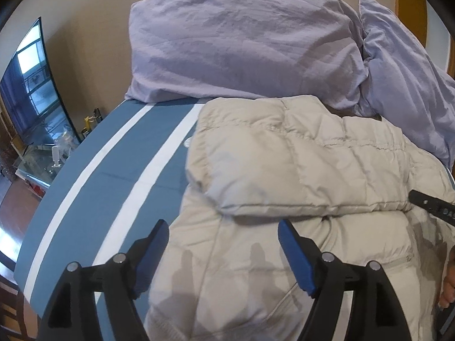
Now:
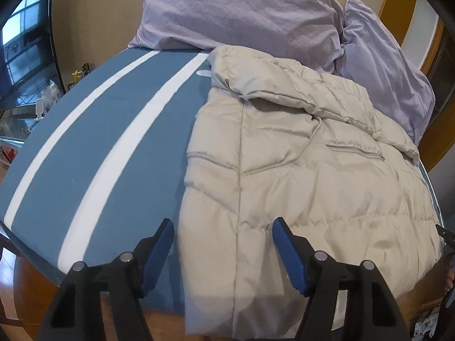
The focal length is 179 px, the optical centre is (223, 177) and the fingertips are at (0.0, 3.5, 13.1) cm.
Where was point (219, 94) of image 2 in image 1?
[193, 199]
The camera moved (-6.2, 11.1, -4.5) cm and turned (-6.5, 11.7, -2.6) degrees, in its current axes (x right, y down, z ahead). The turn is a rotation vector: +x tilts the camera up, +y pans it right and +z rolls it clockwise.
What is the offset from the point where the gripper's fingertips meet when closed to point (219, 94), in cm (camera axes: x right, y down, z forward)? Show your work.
Same point in image 1: (193, 199)
Lens distortion: too large to triangulate
Depth ~ 21.6 cm
Right of the camera ~ -0.6 cm
Down from the camera ~ -10.9 cm
Offset = (right, down, depth) - fingertips = (-0.6, -10.9, 21.6) - (0.0, 3.5, 13.1) = (-0.6, -14.4, 8.5) cm
Would closing now pinch that exact spot? no
